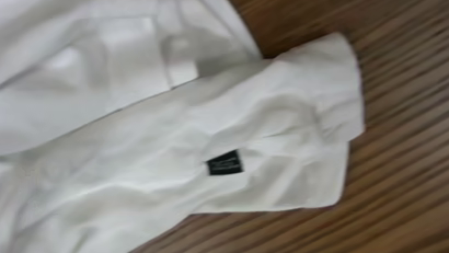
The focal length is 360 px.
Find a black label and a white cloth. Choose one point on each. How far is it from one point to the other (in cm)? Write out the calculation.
Black label: pixel (223, 165), depth ≈ 16.9 cm
White cloth: pixel (48, 140), depth ≈ 17.1 cm
Gap across the image ≈ 8.6 cm
Depth gap = 17.1 − 16.9 = 0.2 cm
Straight-line distance = √(gap across the image² + depth gap²) = √(8.6² + 0.2²) = 8.6 cm
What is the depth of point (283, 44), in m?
0.174
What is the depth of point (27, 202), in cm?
19.0
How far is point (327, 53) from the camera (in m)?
0.160
